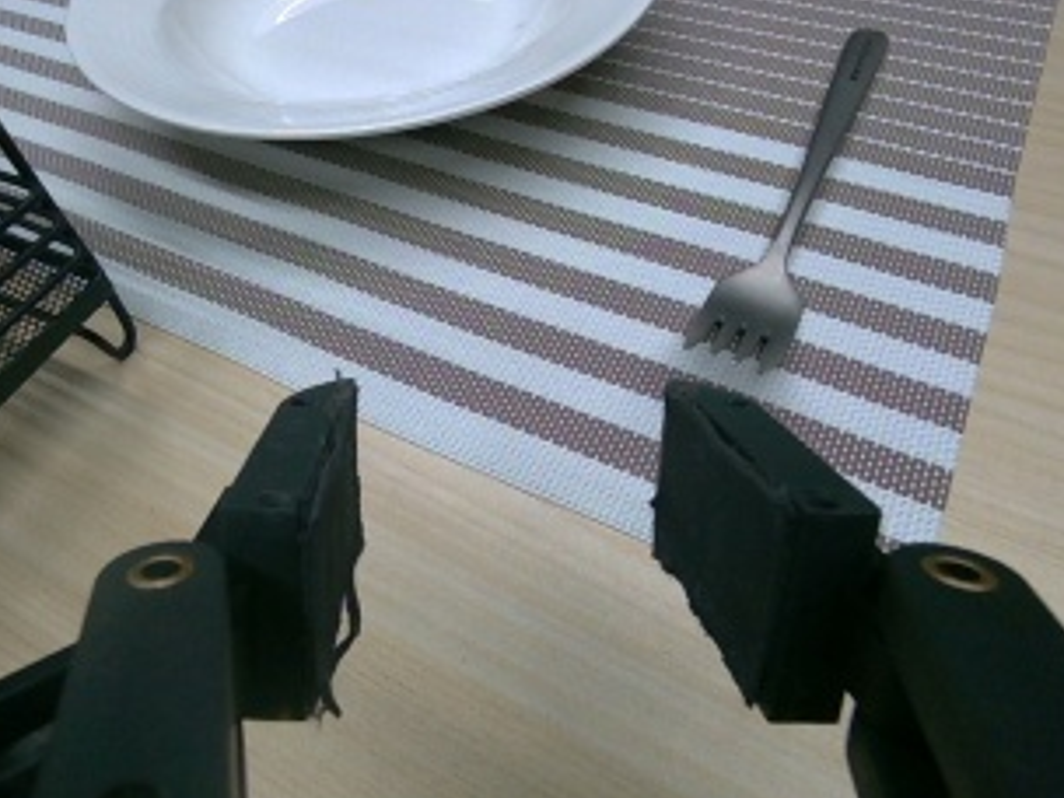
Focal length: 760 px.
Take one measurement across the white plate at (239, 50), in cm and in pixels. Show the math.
True size ≈ 16.6 cm
Edge pixels: (75, 54), (596, 54)
Size in the image = 596 − 75 = 521 px
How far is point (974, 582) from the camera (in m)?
0.07
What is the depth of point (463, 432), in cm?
18.8
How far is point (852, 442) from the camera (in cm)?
17.7
